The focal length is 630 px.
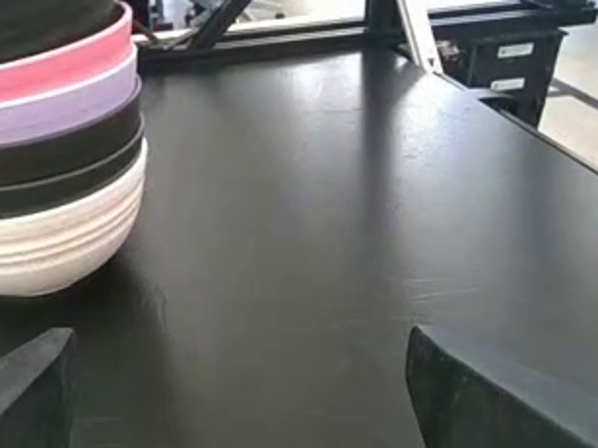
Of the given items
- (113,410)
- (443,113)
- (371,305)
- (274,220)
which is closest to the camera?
(113,410)

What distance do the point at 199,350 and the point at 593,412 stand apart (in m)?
0.252

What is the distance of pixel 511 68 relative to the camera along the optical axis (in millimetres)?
862

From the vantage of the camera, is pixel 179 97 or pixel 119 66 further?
pixel 179 97

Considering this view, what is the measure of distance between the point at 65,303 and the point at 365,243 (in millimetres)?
187

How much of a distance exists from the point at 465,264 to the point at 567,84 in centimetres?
321.4

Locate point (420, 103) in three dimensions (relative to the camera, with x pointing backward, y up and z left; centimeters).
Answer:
(-61.1, 11.0, -10.8)

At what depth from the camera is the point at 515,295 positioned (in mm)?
361

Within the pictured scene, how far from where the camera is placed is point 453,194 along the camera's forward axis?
0.459m

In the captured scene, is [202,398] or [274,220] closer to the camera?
[202,398]

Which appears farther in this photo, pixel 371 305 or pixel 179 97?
pixel 179 97

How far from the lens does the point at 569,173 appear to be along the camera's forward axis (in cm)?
49.0

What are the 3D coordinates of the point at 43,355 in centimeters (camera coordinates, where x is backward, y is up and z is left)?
(-8.7, -1.9, 3.7)

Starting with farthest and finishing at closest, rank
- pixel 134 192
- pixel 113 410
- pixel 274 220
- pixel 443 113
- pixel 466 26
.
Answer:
pixel 466 26
pixel 443 113
pixel 274 220
pixel 134 192
pixel 113 410

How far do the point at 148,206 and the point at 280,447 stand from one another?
8.99 inches

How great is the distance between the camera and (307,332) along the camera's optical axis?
1.075 ft

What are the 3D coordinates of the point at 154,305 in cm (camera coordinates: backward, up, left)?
(-34.3, -4.6, 8.1)

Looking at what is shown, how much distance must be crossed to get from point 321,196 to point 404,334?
15.0 cm

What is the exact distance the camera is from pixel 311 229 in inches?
16.40

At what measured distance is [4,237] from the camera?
278mm

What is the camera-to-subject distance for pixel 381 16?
77.4 centimetres

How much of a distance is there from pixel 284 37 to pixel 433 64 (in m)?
0.179

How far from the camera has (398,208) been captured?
17.38 inches
